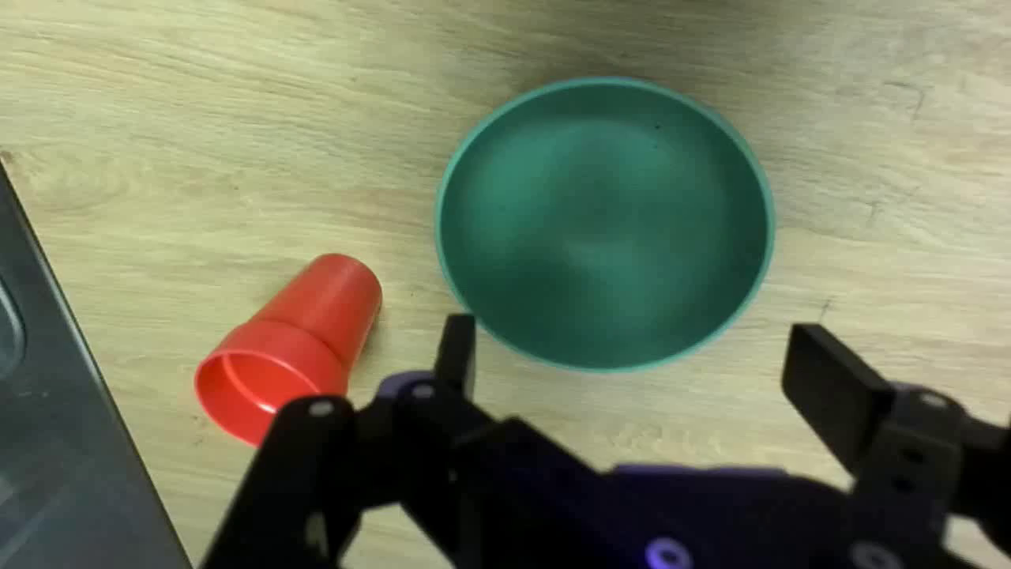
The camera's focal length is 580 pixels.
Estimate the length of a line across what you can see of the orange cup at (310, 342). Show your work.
Real size ≈ 12.3 cm
Opposite edges: (218, 423), (379, 283)
Size in pixels = √((379 − 218)² + (423 − 283)²) = 213 px
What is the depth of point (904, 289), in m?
0.331
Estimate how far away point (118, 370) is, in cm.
47.7
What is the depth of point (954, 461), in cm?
9.0
